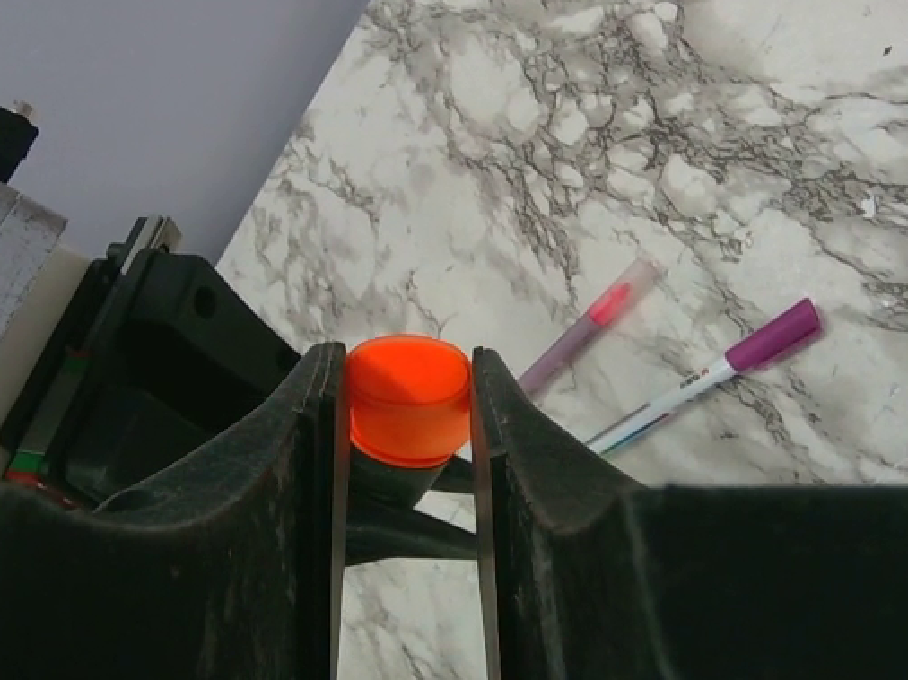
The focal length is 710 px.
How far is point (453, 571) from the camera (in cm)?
39.1
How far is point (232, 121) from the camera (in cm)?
66.6
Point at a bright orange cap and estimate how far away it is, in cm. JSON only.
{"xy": [410, 383], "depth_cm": 13.8}
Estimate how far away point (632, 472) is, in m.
0.33
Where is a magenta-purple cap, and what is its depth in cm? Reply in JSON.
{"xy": [797, 325], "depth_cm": 28.9}
